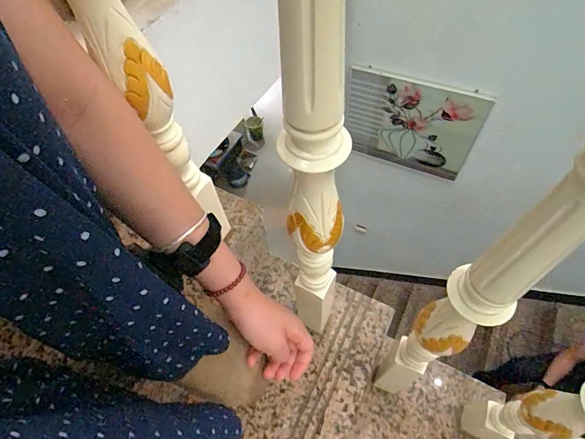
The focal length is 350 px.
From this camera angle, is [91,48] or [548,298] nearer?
[91,48]

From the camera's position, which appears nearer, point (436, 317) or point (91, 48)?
point (91, 48)

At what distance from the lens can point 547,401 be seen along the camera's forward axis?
0.423 metres

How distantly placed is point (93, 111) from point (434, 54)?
1.318 meters

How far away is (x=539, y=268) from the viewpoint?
0.753ft

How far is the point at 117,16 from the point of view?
25.6 cm

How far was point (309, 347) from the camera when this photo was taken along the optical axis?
0.440m

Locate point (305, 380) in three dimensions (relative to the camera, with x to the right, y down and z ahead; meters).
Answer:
(0.021, 0.263, 0.564)

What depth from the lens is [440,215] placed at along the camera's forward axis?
2006mm

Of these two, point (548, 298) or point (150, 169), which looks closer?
point (150, 169)

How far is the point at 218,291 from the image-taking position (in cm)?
37.1

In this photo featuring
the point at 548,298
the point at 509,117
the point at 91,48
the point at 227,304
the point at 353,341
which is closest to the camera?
the point at 91,48

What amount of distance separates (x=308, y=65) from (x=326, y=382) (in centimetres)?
51.3

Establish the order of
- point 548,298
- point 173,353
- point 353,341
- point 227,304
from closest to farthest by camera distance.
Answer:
point 173,353 → point 227,304 → point 353,341 → point 548,298

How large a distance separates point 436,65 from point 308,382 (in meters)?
1.237

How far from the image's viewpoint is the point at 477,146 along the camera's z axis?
4.913 ft

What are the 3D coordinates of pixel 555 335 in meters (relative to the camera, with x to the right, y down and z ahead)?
(1.506, 0.662, 1.979)

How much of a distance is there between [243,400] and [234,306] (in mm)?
116

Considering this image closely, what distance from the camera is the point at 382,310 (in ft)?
2.018

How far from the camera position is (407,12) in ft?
3.758

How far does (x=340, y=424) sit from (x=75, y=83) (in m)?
0.546

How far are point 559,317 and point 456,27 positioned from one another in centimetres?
178.9

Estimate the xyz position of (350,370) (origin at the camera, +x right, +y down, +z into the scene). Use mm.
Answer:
(94, 248, 568)
